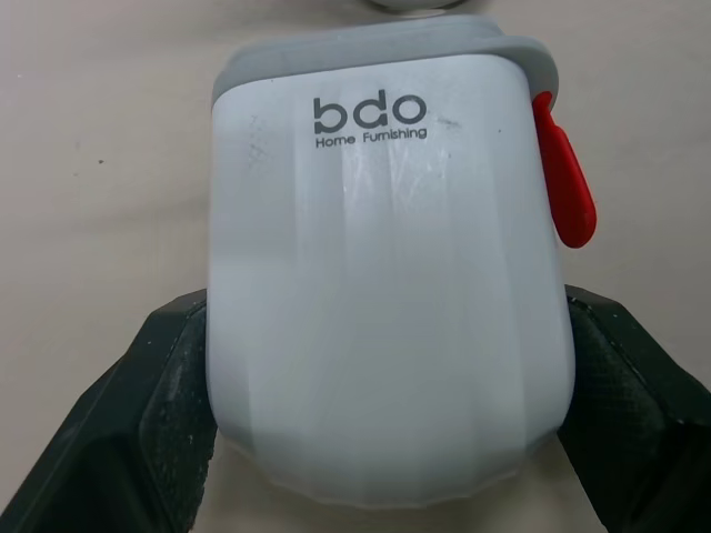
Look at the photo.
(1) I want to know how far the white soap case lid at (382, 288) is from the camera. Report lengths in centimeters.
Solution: The white soap case lid at (382, 288) appears at a camera distance of 6.6 centimeters.
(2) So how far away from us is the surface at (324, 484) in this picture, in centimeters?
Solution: The estimated depth of the surface at (324, 484) from the camera is 6.2 centimeters.
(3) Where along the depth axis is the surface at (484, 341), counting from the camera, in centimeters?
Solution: Measured from the camera, the surface at (484, 341) is 6.3 centimeters away.
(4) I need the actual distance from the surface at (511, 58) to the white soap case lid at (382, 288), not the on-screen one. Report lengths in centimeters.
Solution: As the crow flies, the surface at (511, 58) to the white soap case lid at (382, 288) is 5.1 centimeters.
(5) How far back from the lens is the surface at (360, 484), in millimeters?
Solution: The distance from the camera to the surface at (360, 484) is 61 millimeters.
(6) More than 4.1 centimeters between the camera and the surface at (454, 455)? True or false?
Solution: True.
